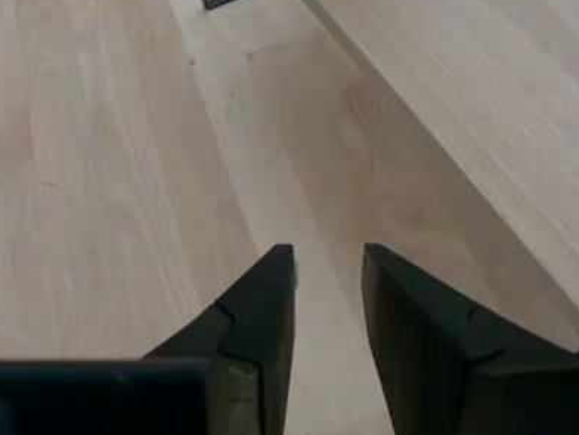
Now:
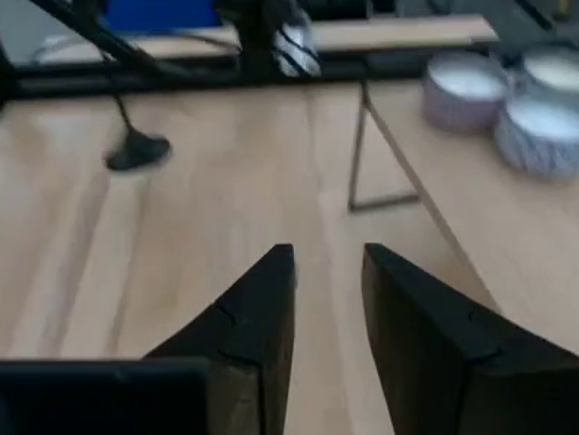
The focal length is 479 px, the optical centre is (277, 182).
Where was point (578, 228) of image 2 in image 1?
out of view
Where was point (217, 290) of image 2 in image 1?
[74, 119]
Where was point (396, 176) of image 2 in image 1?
out of view
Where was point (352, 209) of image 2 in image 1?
[208, 3]
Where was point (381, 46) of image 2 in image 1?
out of view
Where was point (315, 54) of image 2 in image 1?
out of view
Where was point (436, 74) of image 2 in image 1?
out of view
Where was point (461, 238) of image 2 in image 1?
out of view
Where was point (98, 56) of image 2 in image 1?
out of view
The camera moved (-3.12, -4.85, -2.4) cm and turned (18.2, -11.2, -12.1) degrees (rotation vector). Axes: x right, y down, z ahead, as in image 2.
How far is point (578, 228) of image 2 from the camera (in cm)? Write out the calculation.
Match in image 1: out of view, so can't triangulate
Depth by eye ≈ 28.9 cm
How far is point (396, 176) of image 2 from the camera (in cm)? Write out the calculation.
Match in image 1: out of view, so can't triangulate
Depth by eye ≈ 54.2 cm
